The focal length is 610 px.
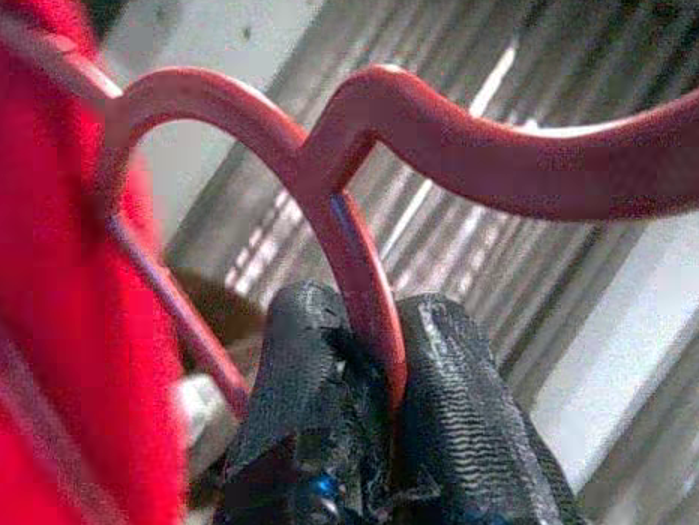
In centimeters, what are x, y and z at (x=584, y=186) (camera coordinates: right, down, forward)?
(2.2, -0.7, 5.9)

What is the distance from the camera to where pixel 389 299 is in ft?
0.254

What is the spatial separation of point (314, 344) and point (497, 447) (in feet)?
0.076

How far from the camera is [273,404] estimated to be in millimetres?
66

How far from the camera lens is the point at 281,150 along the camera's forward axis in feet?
0.256

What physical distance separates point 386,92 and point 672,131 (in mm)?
28

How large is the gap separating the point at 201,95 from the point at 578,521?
2.74 inches

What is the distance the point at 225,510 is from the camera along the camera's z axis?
61 mm

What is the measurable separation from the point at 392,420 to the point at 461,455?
1.0 cm

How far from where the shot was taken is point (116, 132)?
4.11 inches

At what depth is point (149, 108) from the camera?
95 mm

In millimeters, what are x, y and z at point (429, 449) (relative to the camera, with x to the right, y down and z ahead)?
(8, 19, 64)

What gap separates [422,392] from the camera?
7.0 centimetres

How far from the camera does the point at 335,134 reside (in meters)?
0.072
